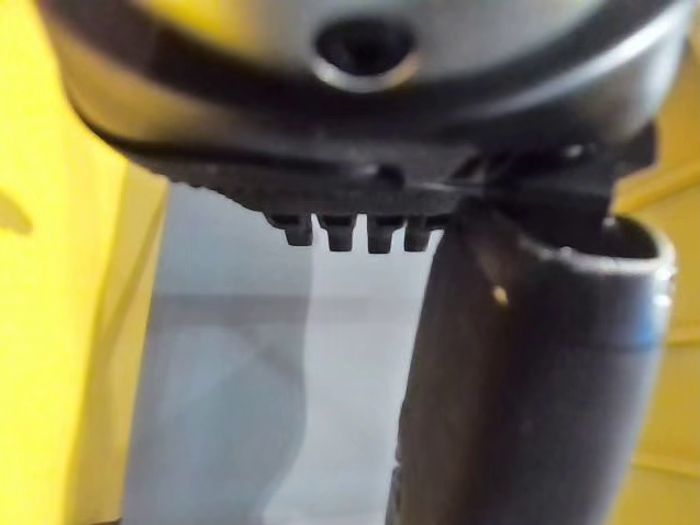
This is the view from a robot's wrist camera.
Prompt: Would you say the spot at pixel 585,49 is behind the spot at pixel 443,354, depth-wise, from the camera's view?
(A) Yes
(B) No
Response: B

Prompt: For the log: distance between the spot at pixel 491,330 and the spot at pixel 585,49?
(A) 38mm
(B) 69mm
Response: A

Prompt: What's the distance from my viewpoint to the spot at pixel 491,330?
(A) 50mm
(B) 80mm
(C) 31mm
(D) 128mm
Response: A

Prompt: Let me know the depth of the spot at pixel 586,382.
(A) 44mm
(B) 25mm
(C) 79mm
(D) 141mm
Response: A

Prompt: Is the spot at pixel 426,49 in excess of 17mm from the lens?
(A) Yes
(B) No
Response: A

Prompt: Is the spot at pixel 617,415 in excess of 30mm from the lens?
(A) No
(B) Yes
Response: B

